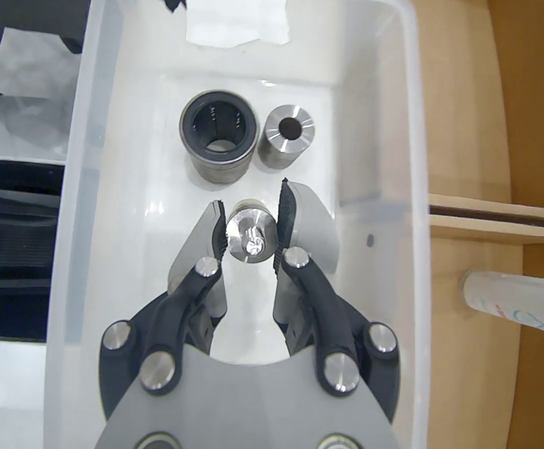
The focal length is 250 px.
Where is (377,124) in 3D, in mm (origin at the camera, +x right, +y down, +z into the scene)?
(77, -73, 176)

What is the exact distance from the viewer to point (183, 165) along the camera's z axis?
213mm

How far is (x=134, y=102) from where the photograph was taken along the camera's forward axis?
207 millimetres

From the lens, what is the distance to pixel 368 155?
0.187 meters

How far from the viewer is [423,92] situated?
250 millimetres

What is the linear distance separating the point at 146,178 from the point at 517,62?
0.422 m

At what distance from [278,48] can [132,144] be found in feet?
0.494

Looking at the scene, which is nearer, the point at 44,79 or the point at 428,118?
the point at 428,118

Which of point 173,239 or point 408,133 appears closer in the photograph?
point 408,133

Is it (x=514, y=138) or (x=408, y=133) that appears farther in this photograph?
(x=514, y=138)

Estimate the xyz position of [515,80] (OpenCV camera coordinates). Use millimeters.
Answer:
(280, -162, 253)

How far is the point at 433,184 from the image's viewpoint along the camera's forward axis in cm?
24.8

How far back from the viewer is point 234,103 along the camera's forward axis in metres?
0.153

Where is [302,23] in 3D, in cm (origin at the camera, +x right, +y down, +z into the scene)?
(2.3, -14.6, 16.2)

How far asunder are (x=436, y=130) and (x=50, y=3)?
0.447 m

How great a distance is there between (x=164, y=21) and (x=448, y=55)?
0.302 metres

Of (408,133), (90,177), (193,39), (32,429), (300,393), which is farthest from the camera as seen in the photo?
(32,429)

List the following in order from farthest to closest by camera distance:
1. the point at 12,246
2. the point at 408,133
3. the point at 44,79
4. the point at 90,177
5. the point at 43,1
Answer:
the point at 44,79 → the point at 12,246 → the point at 43,1 → the point at 408,133 → the point at 90,177

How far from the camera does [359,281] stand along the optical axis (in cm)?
20.0

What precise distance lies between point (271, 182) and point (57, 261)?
0.538 ft

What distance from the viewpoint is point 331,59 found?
0.200m

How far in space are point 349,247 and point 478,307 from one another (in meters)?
0.145

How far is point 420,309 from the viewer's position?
141 mm
